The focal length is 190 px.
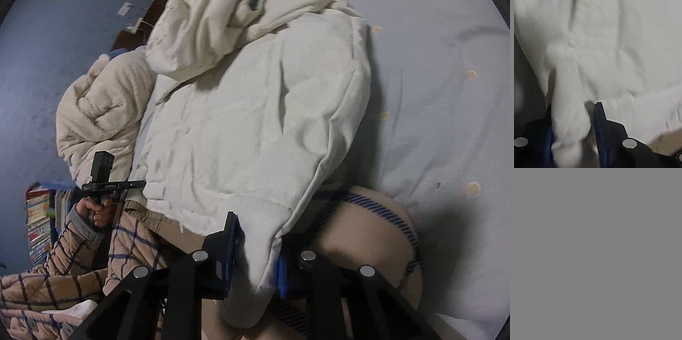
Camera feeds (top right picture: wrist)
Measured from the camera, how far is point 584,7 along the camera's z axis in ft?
0.353

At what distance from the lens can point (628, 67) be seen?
0.134 m

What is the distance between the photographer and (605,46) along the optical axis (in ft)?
0.395

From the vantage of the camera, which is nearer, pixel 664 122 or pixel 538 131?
pixel 538 131

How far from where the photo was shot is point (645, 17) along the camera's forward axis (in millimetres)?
135

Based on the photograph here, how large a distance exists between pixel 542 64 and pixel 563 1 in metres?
0.039

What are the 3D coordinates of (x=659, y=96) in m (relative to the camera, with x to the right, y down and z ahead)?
(0.057, 0.012, 0.163)

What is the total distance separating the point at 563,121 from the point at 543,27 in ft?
0.158

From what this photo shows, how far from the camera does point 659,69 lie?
0.502ft

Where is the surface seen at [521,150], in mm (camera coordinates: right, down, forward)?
(-30, 27, 67)

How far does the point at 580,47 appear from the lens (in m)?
0.112

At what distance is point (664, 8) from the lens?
0.146 metres

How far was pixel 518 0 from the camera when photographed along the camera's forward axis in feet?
0.272

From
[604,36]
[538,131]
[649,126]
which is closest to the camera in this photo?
[538,131]

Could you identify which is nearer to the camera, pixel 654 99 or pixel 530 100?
pixel 530 100

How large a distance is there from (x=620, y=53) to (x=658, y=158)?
79 mm

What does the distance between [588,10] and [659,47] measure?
0.237 feet

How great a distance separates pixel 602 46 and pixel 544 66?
4.4 centimetres

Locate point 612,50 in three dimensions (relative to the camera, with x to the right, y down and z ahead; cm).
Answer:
(1.0, -2.2, 12.4)

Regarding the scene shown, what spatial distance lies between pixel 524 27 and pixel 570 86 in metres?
0.039

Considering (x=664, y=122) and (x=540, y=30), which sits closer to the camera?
(x=540, y=30)

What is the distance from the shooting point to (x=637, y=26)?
0.133 meters

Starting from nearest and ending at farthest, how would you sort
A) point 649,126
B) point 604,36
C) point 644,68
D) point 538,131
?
point 538,131 → point 604,36 → point 644,68 → point 649,126
